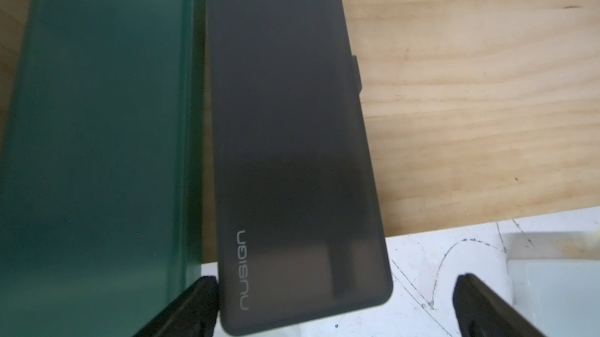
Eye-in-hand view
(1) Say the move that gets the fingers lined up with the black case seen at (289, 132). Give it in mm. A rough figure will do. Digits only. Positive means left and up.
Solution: 21, 44
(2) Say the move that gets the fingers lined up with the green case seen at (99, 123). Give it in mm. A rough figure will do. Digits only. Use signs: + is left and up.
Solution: 100, 49
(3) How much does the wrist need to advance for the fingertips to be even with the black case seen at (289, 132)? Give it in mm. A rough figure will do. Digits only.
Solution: 40
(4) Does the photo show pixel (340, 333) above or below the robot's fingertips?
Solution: below
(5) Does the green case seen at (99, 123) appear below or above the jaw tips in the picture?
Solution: above
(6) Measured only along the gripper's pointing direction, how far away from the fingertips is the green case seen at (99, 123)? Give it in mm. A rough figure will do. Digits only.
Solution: 36
